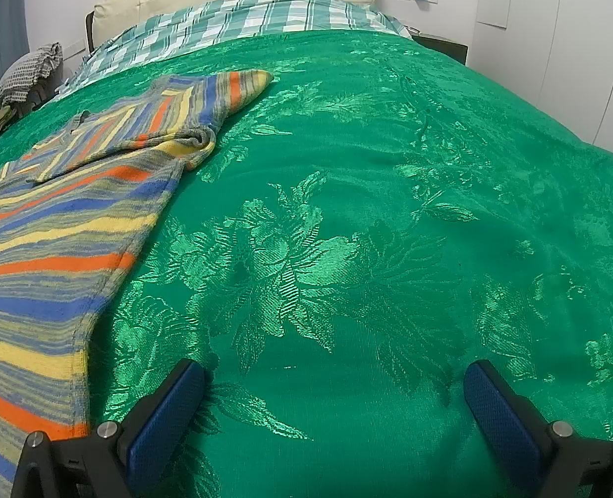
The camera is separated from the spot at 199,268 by 13.2cm.
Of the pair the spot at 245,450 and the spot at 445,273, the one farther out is the spot at 445,273.
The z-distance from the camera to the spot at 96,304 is 11.0cm.
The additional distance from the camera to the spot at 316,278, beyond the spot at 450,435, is 4.5cm.
